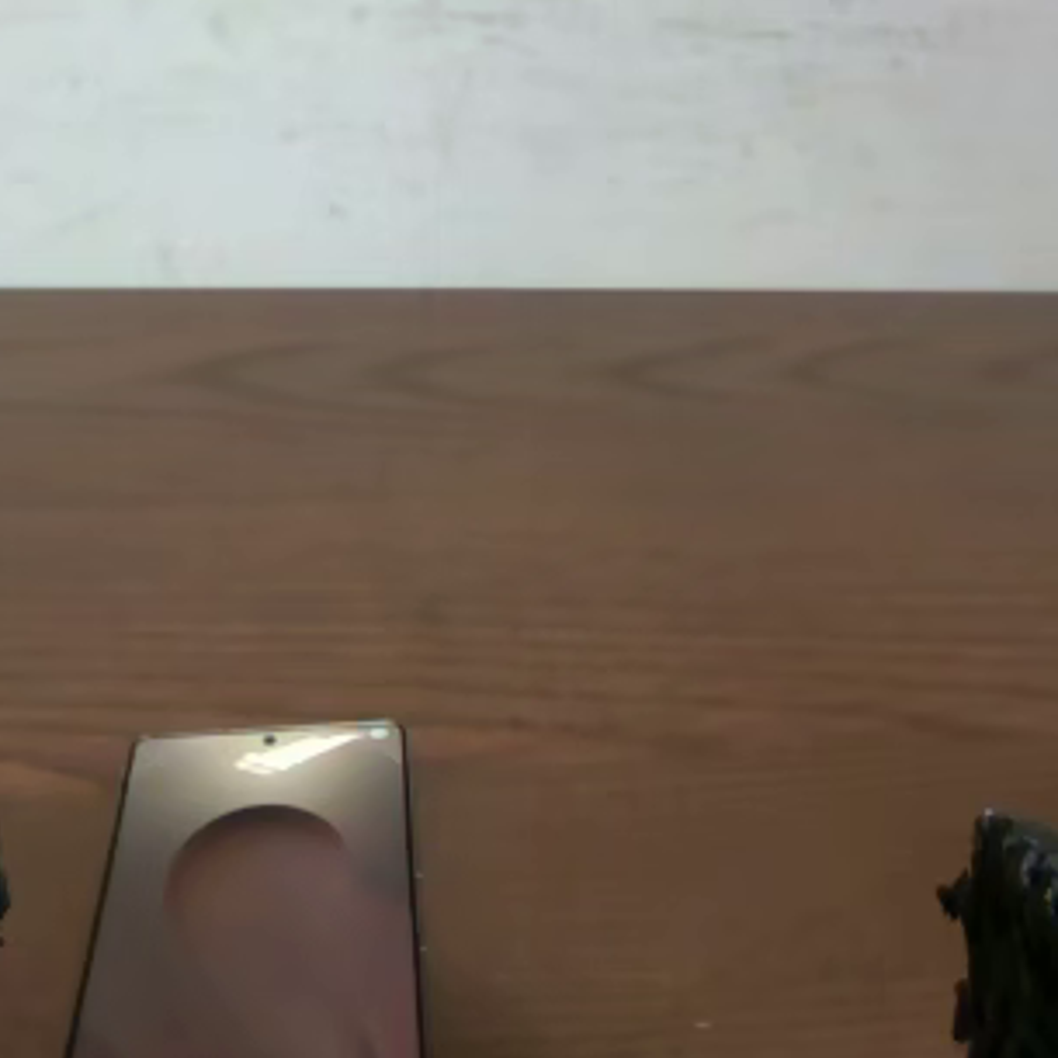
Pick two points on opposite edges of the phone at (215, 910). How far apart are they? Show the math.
True size ≈ 7.9 cm
Edge pixels: (98, 910), (414, 910)
Size in the image = 414 − 98 = 316 px
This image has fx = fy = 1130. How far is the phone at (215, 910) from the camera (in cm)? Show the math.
Distance = focal length × true size ÷ size in the image = 1130 × 7.9 ÷ 316 = 28.2 cm
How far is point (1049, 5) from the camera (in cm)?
60.1
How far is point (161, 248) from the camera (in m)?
0.592
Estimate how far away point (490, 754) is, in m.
0.334
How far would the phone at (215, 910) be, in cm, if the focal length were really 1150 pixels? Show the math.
Distance = focal length × true size ÷ size in the image = 1150 × 7.9 ÷ 316 = 28.8 cm
